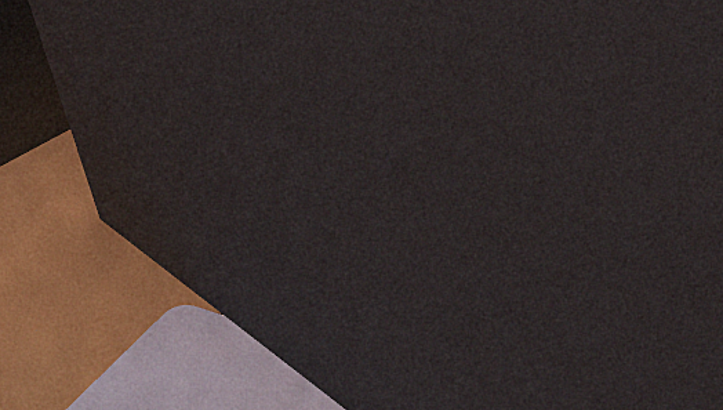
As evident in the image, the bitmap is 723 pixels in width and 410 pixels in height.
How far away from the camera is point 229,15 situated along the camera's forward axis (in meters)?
0.402

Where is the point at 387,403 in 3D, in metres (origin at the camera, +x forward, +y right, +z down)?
(0.456, 0.012, 0.090)

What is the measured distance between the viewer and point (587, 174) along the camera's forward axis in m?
0.285

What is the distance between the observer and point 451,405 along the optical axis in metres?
0.409

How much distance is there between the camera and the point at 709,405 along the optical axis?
289 millimetres

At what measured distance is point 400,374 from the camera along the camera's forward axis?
1.417ft

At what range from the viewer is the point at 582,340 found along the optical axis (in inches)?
12.67

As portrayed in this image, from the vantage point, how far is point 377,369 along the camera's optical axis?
44.7cm

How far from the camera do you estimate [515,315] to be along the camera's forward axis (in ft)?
1.132

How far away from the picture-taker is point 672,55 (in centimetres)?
24.3

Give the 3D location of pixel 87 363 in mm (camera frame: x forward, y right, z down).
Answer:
(544, -144, 84)
